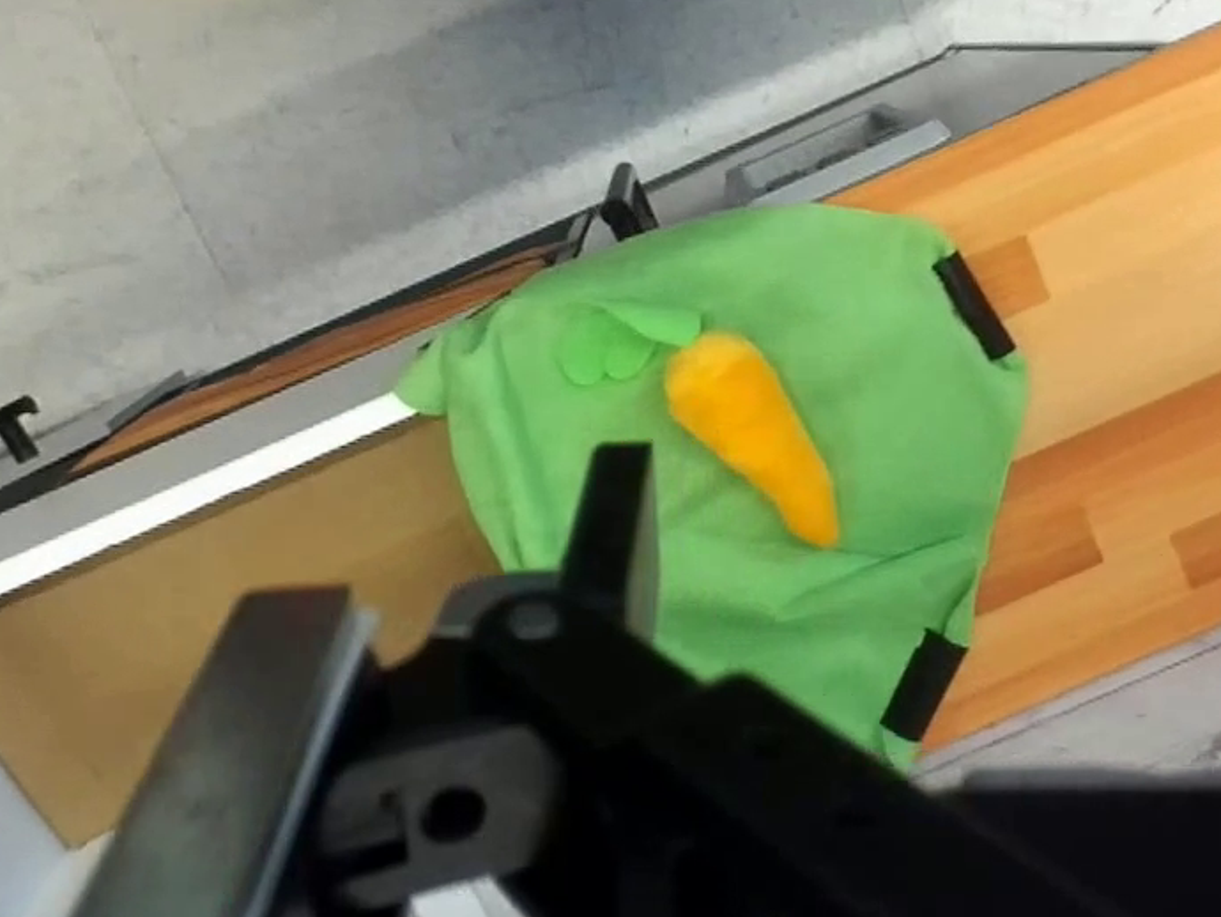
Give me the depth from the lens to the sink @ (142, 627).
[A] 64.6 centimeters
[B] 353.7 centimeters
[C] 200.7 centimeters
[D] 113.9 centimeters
[A]
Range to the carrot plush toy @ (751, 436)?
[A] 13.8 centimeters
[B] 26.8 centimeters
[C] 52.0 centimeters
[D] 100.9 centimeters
[C]
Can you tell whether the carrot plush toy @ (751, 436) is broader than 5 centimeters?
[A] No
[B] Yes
[A]
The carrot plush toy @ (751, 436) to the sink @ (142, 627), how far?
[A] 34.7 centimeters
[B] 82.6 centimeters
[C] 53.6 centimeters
[A]
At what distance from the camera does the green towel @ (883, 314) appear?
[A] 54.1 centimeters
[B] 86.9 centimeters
[A]
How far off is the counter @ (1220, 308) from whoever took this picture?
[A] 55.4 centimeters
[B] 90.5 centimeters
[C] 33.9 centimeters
[A]
